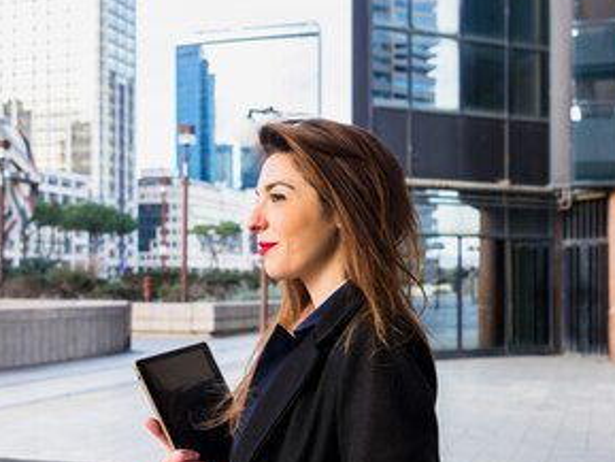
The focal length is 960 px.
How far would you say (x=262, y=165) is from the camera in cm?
199

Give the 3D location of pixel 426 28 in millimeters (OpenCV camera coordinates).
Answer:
(2575, -4362, 21078)

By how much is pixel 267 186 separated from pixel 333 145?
155mm

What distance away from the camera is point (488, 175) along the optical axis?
2163 cm

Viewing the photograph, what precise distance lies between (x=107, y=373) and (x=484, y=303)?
364 inches

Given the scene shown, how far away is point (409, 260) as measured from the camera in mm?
1966

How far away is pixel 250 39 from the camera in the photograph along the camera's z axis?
15416mm

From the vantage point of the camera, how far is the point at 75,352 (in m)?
20.4

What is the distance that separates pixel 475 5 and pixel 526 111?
266 centimetres

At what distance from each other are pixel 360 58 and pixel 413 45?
4.18ft

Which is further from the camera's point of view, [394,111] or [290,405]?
[394,111]

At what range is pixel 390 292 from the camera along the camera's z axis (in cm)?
184

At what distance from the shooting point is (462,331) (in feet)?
72.6

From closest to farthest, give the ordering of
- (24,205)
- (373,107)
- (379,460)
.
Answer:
(379,460), (373,107), (24,205)

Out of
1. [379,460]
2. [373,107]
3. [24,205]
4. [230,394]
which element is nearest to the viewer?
[379,460]

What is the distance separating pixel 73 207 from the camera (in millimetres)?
79378

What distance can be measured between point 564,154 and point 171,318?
1250 cm

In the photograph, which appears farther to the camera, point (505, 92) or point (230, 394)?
point (505, 92)

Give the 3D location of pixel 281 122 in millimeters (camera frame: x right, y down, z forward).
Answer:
(-53, -220, 1963)

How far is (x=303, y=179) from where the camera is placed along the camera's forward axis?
74.3 inches

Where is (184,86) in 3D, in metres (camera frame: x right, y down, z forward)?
(-2.37, -2.76, 18.46)

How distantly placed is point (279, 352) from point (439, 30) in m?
19.9
